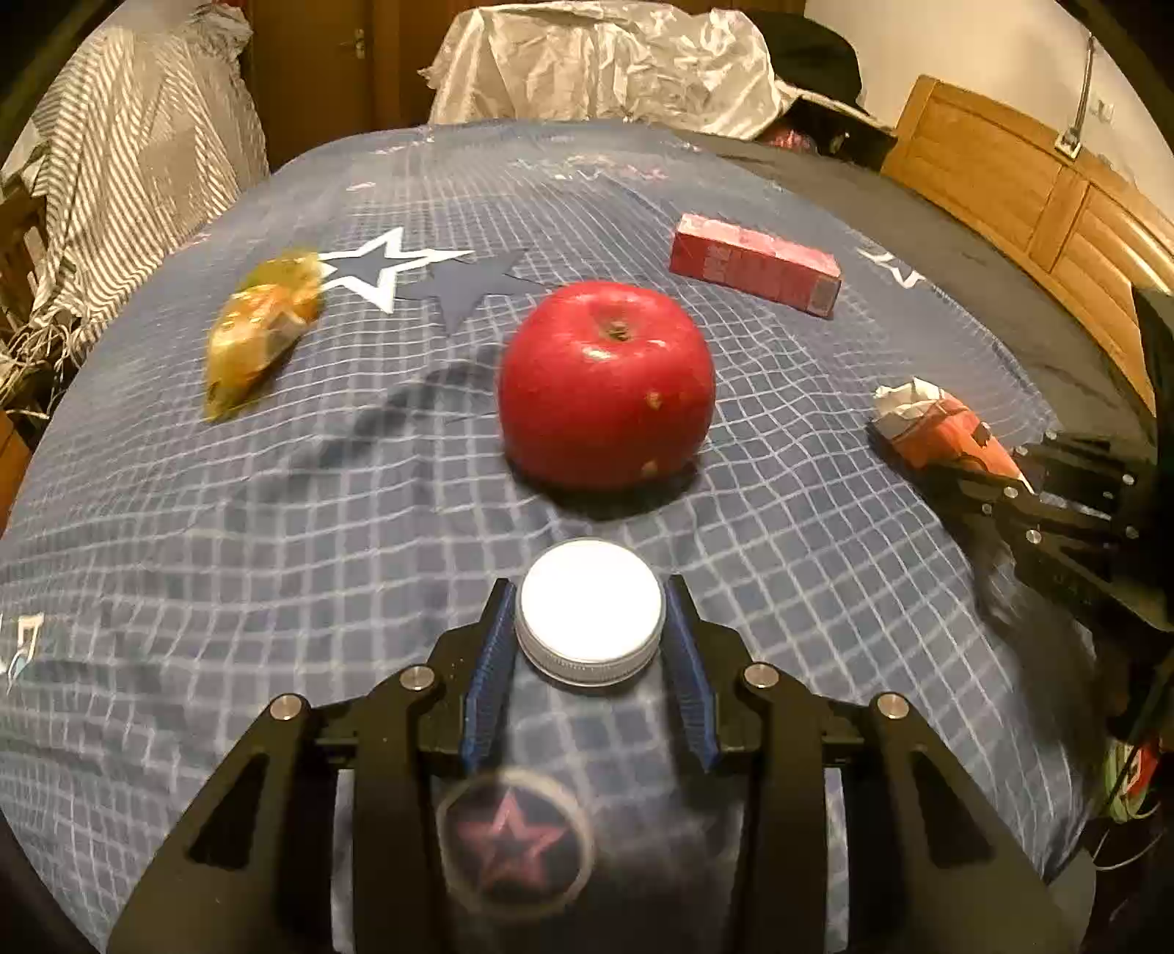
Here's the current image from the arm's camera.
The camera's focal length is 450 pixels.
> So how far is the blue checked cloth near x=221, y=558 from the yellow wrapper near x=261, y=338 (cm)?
Roughly 10.8 cm.
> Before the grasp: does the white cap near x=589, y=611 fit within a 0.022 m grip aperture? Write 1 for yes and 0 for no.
0
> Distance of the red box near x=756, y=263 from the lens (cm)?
Roughly 26.9 cm.
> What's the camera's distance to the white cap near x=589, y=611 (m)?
Roughly 0.107 m.
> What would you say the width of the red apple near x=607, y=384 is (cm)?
Roughly 6.8 cm.
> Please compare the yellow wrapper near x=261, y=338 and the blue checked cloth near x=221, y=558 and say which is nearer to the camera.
The blue checked cloth.
